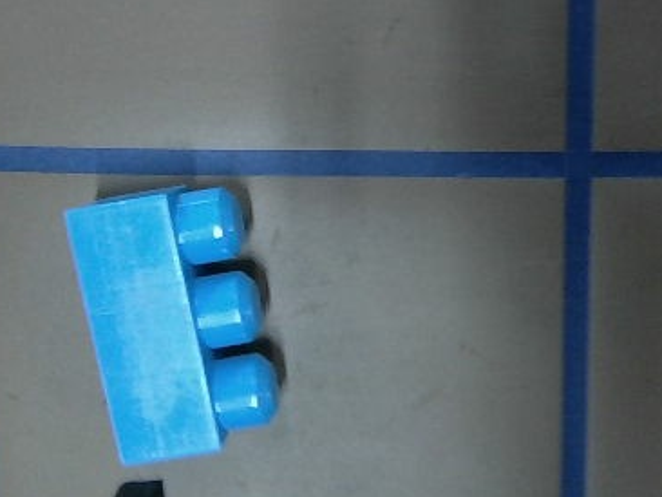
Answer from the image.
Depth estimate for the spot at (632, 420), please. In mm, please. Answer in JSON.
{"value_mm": 328}
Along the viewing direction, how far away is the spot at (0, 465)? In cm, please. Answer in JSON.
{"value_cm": 34.7}
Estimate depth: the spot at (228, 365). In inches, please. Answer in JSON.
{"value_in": 12.3}
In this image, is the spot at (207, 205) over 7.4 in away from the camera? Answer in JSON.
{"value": true}
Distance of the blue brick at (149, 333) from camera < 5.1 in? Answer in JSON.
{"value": false}
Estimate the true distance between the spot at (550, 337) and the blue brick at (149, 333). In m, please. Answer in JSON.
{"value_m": 0.151}
